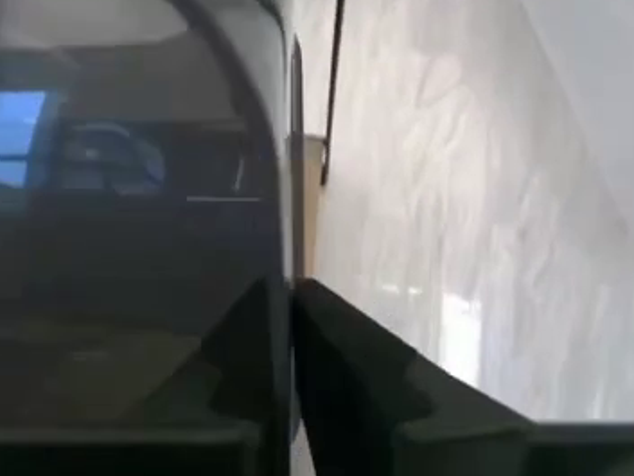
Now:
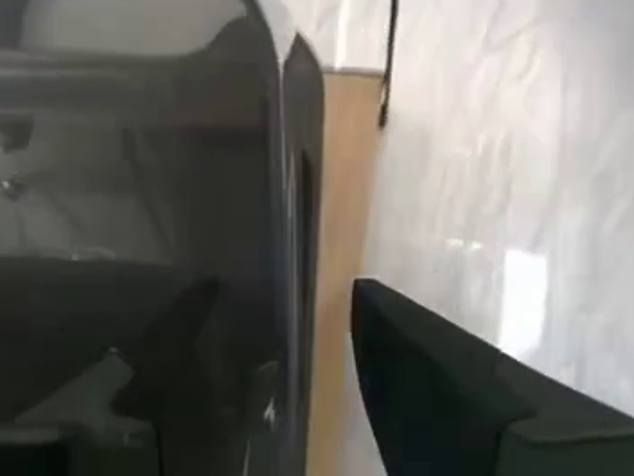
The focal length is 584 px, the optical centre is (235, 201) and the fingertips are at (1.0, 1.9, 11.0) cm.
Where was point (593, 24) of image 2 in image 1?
[509, 90]
